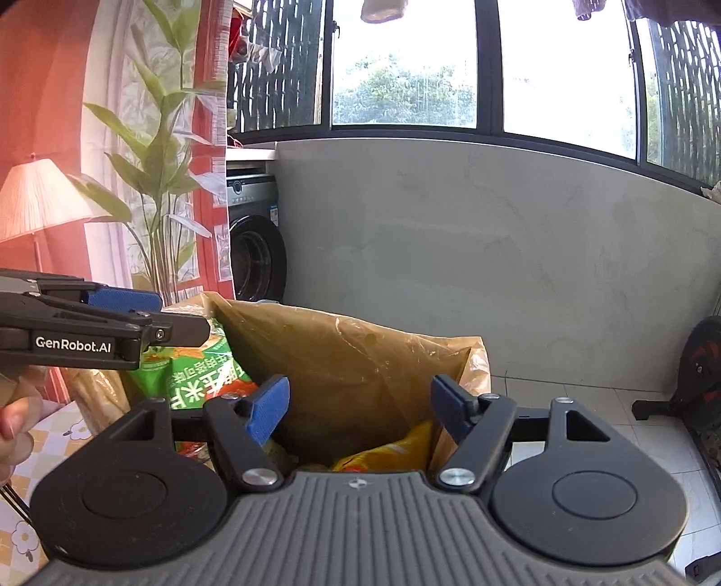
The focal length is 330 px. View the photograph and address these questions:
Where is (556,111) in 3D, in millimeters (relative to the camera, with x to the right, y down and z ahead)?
(841, -791, 1079)

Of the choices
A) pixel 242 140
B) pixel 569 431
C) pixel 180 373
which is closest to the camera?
pixel 569 431

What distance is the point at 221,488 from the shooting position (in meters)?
0.051

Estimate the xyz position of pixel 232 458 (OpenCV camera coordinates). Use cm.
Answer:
(-2.6, 3.3, 6.1)

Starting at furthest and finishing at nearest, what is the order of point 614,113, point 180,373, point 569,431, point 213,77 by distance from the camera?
point 614,113
point 213,77
point 180,373
point 569,431

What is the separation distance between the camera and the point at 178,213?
646 mm

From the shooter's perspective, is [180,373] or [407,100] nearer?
[180,373]

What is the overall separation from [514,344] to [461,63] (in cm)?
125.2

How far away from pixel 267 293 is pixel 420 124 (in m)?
0.982

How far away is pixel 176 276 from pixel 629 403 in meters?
1.802

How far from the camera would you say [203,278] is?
0.753 m

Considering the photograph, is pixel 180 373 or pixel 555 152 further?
pixel 555 152

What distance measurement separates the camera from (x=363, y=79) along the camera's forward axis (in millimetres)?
1293

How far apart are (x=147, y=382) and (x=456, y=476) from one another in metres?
0.262

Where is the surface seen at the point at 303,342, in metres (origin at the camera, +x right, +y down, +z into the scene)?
(-0.051, 0.042, 0.311)

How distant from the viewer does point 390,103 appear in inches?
51.34

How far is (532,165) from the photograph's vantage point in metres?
1.079

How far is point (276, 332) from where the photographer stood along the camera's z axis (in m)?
0.321

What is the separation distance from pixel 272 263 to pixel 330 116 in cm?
72.0

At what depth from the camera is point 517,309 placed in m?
1.289

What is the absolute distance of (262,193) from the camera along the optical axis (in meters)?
1.302

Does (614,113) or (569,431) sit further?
(614,113)

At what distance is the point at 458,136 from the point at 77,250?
1354mm
